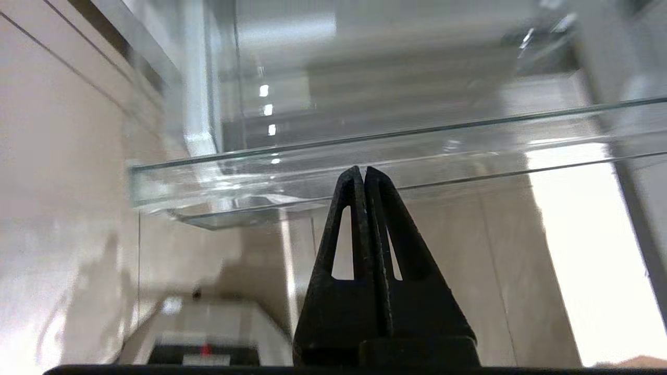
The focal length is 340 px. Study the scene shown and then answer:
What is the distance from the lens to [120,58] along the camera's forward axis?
456 mm

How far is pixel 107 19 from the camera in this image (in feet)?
1.292
